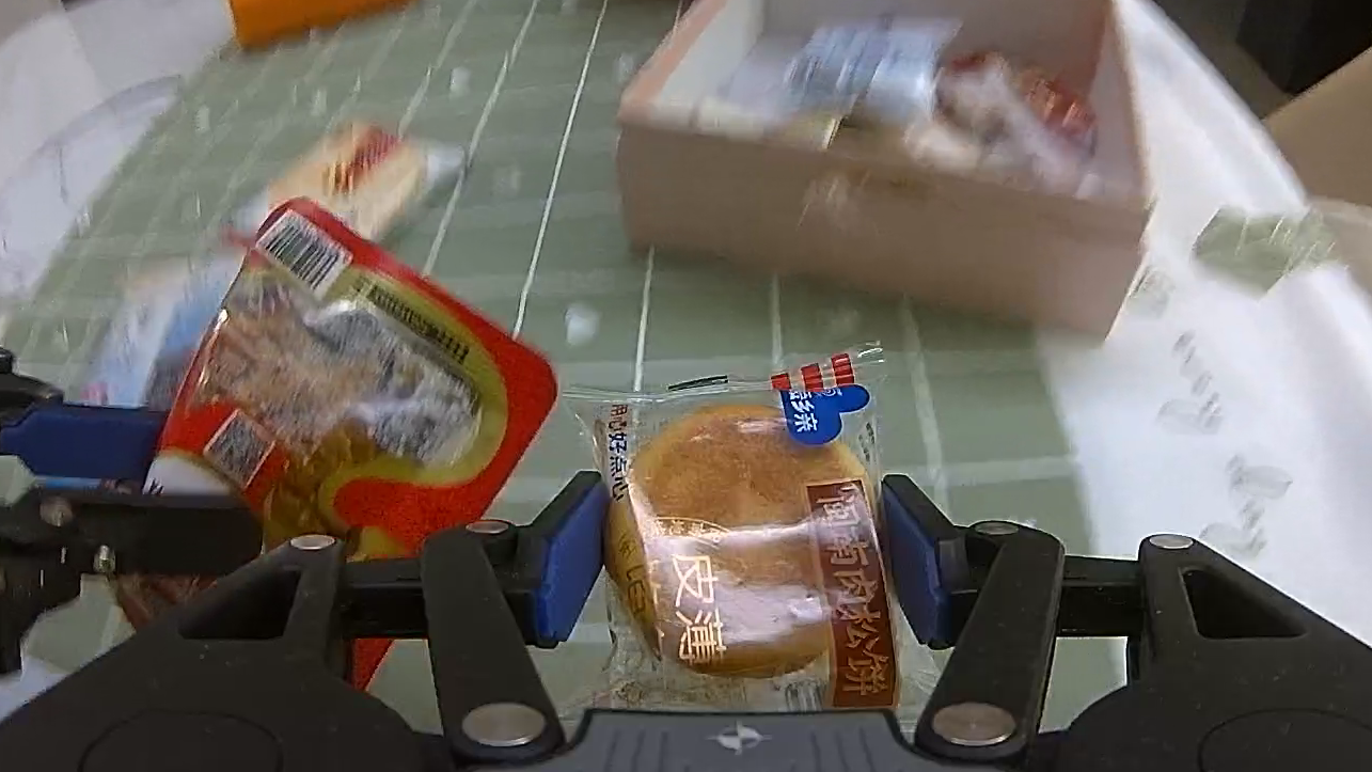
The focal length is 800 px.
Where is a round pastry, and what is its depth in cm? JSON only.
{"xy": [708, 537], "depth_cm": 11.5}
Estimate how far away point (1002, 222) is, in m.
0.27
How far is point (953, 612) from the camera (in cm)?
9.0
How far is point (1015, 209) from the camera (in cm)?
26.2
